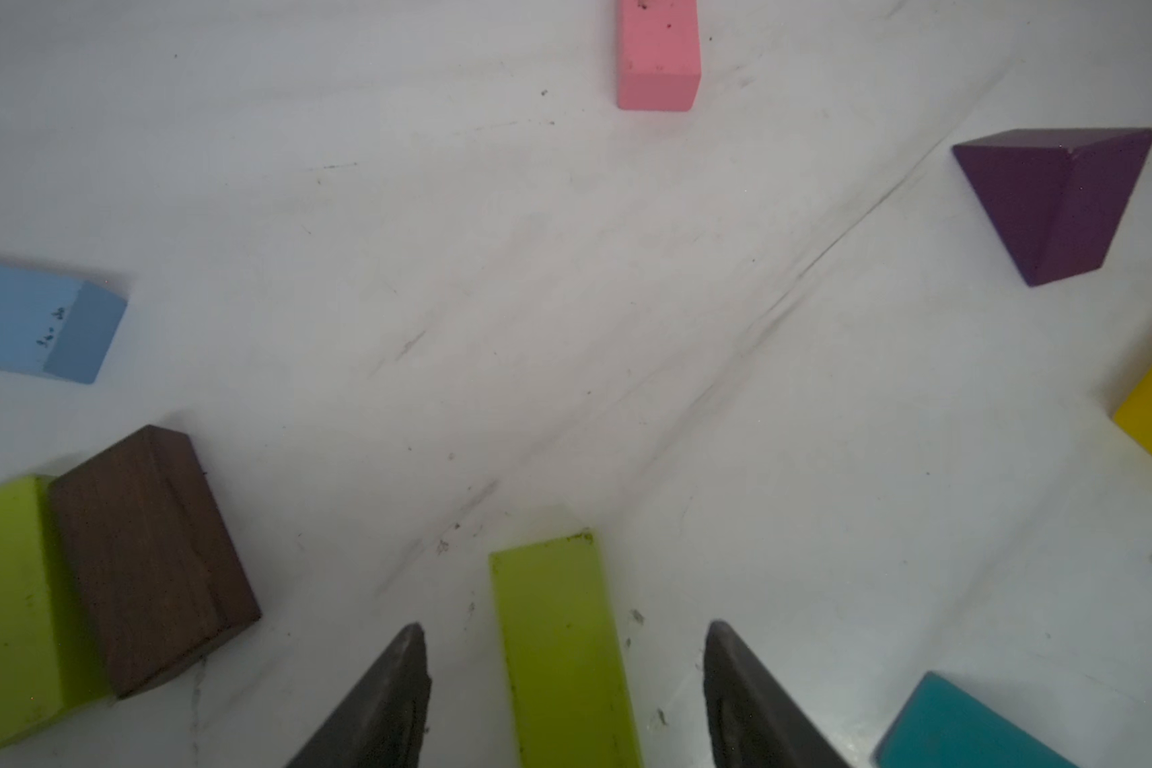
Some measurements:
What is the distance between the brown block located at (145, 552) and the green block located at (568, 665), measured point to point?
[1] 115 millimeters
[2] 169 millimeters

[1] 115 millimeters

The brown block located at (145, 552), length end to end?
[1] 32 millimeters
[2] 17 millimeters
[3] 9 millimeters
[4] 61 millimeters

[4] 61 millimeters

